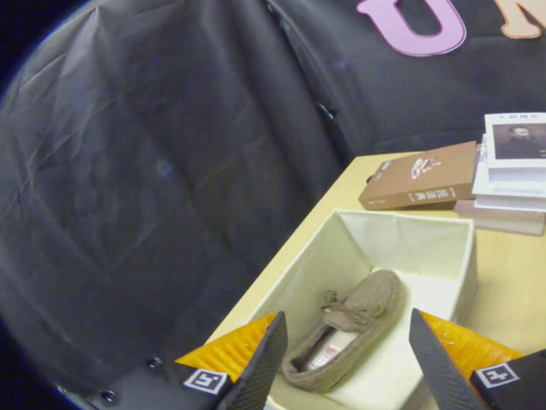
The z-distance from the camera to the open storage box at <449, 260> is 23.6 cm.
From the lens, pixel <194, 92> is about 66.6 cm away.
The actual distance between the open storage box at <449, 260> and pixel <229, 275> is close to 64.0 cm.
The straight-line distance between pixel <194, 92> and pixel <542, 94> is 100.9 cm.
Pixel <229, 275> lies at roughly 74.9 cm from the camera.
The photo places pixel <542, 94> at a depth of 32.4 cm.
